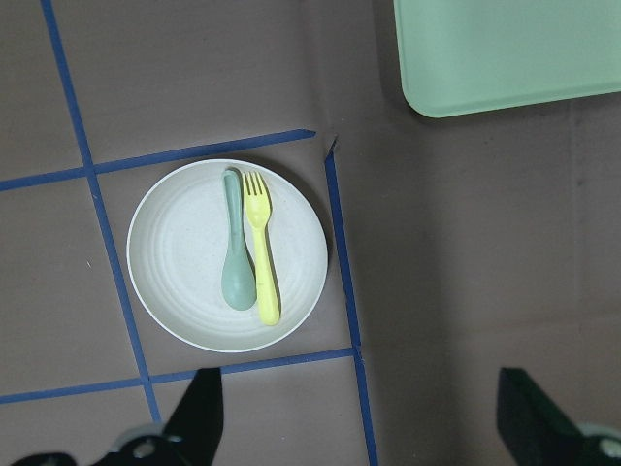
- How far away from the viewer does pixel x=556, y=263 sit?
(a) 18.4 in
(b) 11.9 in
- a
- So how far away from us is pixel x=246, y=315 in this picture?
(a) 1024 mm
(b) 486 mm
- b
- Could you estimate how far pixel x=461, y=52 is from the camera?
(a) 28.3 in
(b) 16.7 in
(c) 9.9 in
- b
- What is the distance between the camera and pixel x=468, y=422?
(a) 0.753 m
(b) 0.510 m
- b
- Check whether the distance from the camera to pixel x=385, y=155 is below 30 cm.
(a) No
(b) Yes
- a
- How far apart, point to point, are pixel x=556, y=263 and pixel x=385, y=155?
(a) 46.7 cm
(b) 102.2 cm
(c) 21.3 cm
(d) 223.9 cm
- c
